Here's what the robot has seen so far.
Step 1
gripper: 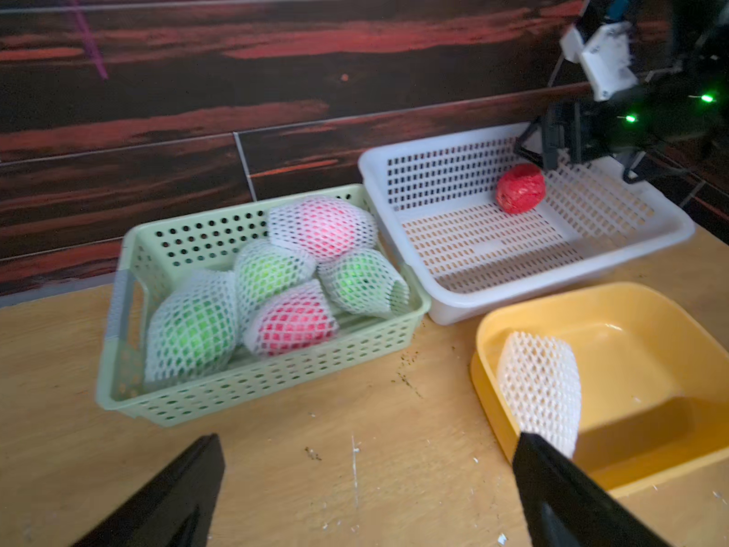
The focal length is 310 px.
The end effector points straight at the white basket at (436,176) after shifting 113 mm right and 5 mm up.
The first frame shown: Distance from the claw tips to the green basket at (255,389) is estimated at 235 mm.
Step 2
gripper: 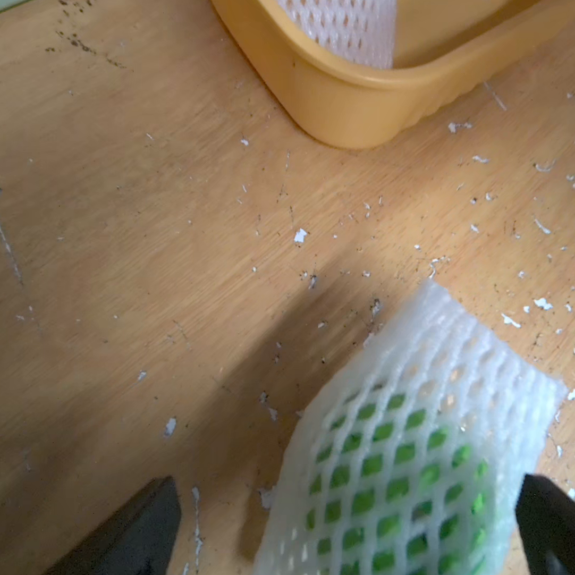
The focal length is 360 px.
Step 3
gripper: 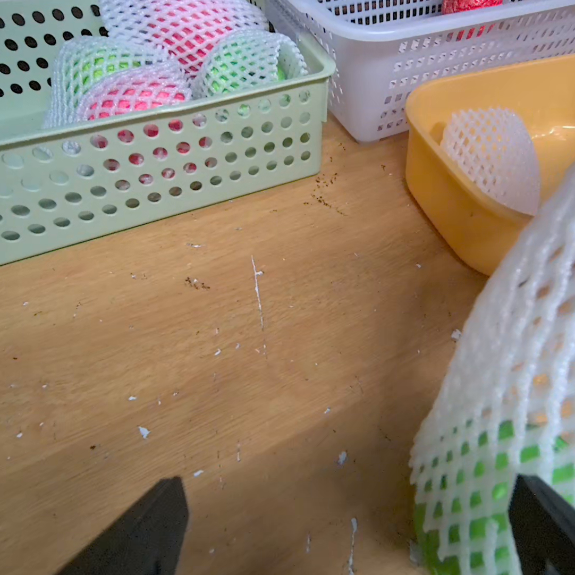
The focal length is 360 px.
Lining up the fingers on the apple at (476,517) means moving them 44 mm right and 27 mm down.
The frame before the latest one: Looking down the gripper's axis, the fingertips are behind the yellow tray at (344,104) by 112 mm.
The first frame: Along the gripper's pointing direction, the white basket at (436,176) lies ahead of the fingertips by 422 mm.
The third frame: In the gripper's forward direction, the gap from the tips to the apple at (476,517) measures 12 mm.
